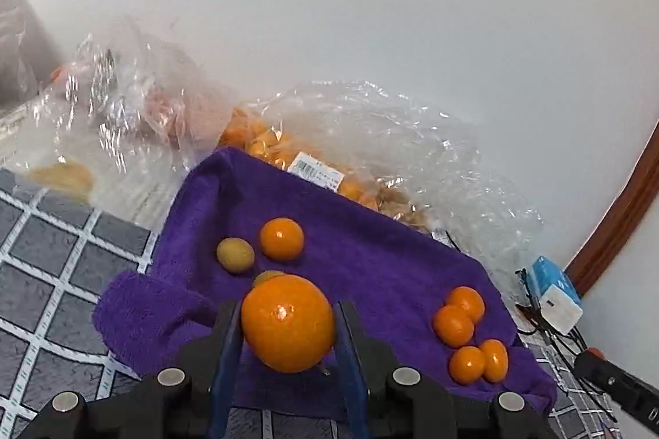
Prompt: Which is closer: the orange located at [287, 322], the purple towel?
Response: The orange, by the look of it.

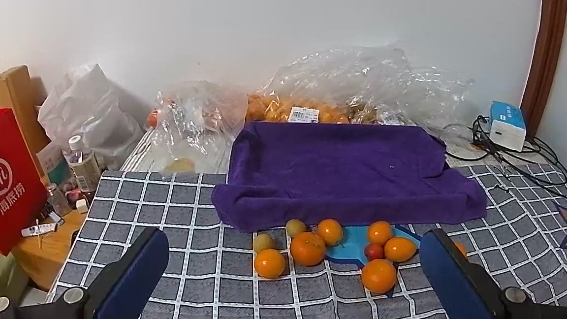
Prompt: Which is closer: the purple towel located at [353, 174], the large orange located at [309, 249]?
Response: The large orange, by the look of it.

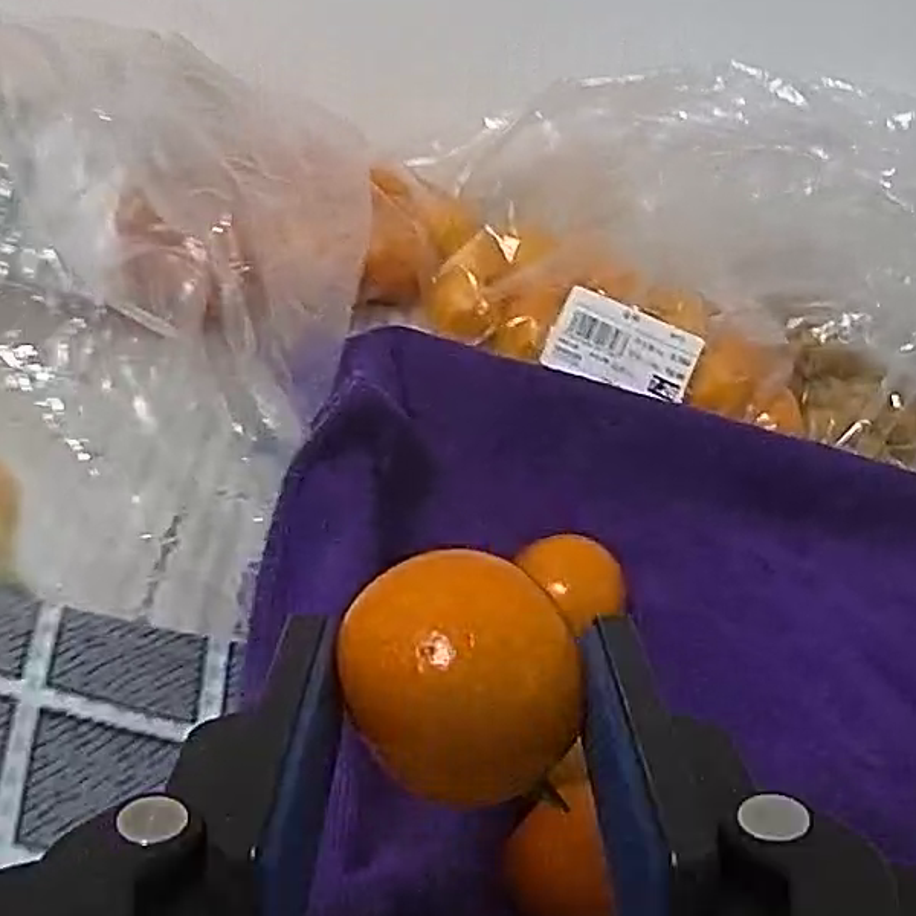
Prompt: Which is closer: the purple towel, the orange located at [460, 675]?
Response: The orange, by the look of it.

